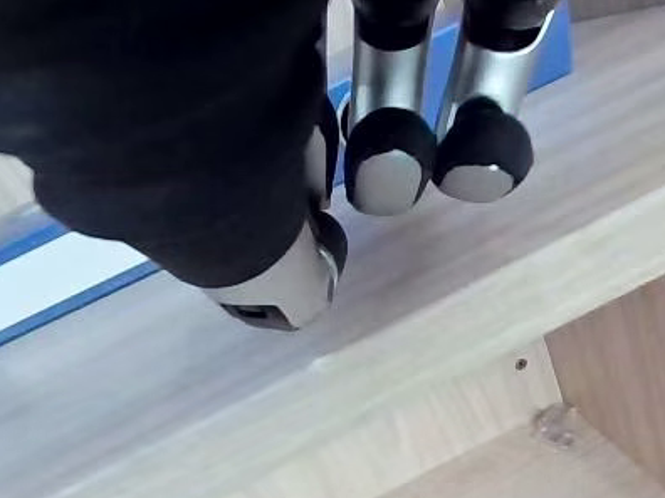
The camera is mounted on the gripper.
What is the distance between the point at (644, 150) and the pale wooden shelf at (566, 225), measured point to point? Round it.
0.04 metres
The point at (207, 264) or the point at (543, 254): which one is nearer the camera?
The point at (207, 264)
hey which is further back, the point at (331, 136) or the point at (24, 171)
The point at (24, 171)
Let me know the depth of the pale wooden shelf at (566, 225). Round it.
0.12 metres
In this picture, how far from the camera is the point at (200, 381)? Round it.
0.13 metres
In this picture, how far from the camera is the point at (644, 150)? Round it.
0.14 metres
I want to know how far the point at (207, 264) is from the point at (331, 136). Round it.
0.05 metres
